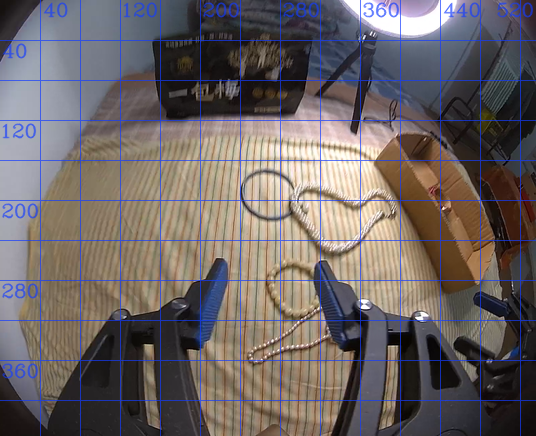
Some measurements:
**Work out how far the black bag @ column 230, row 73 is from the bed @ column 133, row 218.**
About 244 mm apart.

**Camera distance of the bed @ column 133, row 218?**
Looks like 204 mm.

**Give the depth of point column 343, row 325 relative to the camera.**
Point column 343, row 325 sits about 66 mm away.

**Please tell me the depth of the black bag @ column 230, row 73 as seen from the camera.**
Around 258 mm.

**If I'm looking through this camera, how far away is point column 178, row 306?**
Depth: 71 mm.

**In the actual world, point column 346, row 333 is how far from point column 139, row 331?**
The distance is about 80 mm.

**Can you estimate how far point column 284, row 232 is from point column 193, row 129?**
Around 210 mm, point to point.

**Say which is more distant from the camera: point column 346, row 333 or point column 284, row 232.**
Point column 284, row 232 is further.

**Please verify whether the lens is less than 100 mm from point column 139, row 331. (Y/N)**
Y

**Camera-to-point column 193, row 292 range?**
The depth is 82 mm.

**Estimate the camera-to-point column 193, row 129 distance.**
Estimated at 289 mm.

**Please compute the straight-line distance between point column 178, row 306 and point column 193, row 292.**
12 mm or so.

